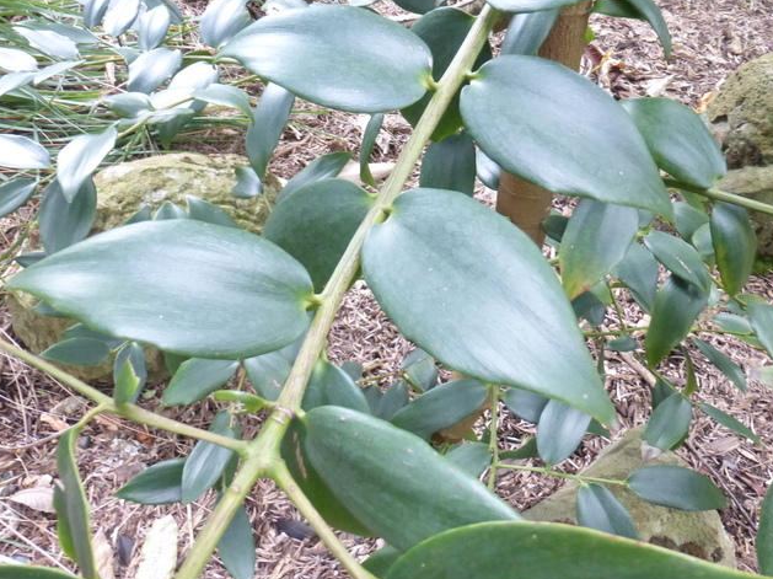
the gray rock located at (643, 512) further from lens than the broad green leaf located at (178, 289)
yes
Give me the depth of the point at (659, 79). (in cm)
137.4
Between the gray rock located at (643, 512) and the point at (659, 79), what's the distance? (in cm)
78.8
Which object, the point at (425, 291) or the mossy rock located at (122, 208), has more distance to the camera?
mossy rock located at (122, 208)
how far away is the point at (14, 116) from the camera in this shot
(in cm)
127.5
Report the depth value at the point at (467, 237). (in cm)
37.8
What's the straight distance from the point at (425, 291) over to the broad green leaf located at (178, 289)? (in cm)
10.5
